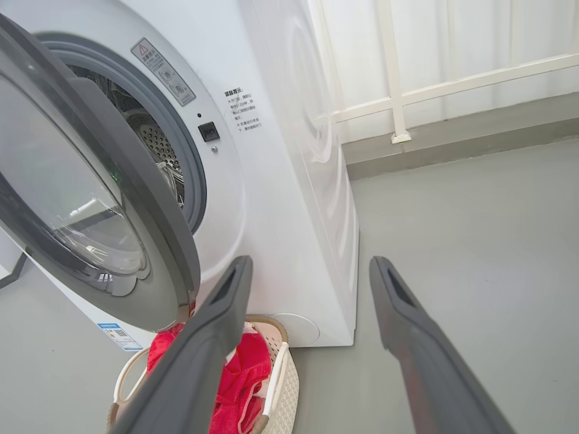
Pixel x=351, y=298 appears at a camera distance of 60.9 cm.
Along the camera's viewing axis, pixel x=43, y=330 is 105.3 cm out.
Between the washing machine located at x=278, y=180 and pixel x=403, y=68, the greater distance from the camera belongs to pixel x=403, y=68.
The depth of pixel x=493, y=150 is 102.5 cm.
